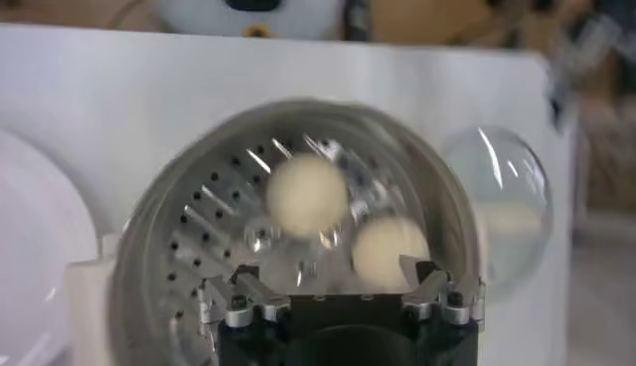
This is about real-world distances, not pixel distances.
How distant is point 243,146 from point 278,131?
35 mm

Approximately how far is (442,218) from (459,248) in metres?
0.033

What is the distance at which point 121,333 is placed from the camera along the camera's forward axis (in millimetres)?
232

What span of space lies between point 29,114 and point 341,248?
1.248 ft

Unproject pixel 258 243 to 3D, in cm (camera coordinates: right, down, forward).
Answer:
(-5.9, 5.1, 31.1)

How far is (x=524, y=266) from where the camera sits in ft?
1.967

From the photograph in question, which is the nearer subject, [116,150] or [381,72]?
[116,150]

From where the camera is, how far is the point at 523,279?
0.607 m

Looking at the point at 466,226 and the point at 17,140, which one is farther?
the point at 17,140

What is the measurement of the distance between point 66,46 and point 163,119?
0.420 ft

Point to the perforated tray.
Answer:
(200, 229)

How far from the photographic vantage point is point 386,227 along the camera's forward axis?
1.041 ft

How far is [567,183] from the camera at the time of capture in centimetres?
61.3

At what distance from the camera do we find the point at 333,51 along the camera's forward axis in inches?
18.41

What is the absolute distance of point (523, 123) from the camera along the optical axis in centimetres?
57.6

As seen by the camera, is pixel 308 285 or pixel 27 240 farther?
pixel 27 240

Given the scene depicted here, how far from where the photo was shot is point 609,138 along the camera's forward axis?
4.735 feet

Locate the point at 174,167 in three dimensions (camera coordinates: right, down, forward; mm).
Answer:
(-99, -14, 221)
